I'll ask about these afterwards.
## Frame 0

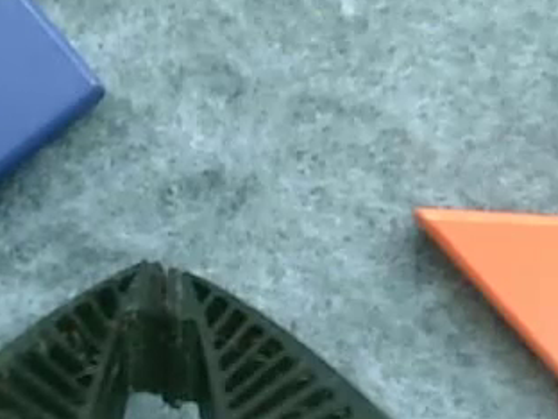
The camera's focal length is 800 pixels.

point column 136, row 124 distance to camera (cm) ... 13.3
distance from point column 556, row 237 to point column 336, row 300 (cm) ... 3.5
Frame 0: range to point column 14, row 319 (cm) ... 13.0
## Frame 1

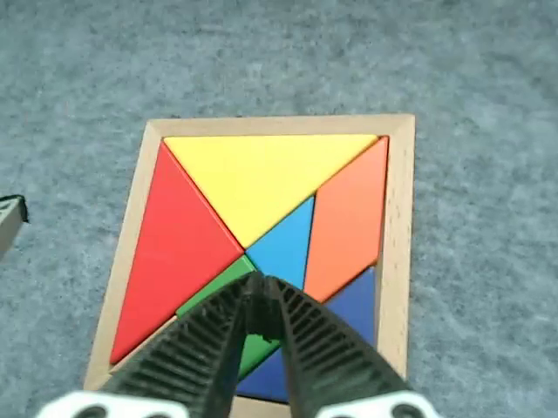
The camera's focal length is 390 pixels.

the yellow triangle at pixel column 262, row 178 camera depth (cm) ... 16.3
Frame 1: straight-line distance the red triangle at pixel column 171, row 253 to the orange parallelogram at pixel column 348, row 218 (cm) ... 7.4
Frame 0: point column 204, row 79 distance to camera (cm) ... 13.4
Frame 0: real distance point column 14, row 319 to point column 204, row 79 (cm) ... 5.0
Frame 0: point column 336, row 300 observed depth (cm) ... 13.5
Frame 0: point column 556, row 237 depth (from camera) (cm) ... 12.9
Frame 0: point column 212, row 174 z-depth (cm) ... 13.4
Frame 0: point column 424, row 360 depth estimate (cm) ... 13.6
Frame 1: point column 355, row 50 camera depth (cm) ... 18.1
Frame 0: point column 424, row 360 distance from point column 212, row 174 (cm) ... 4.6
